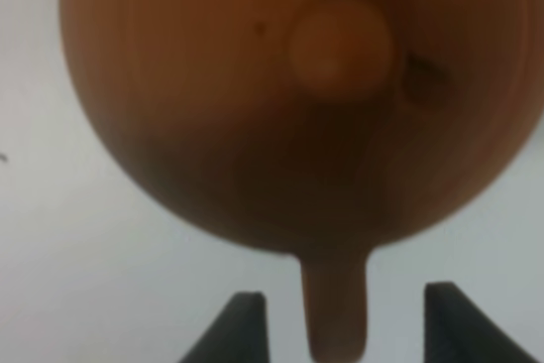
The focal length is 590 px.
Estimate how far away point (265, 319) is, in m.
0.12
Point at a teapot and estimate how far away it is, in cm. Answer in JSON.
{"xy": [317, 72], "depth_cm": 14.4}
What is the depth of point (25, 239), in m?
0.17
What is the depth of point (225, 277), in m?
0.17
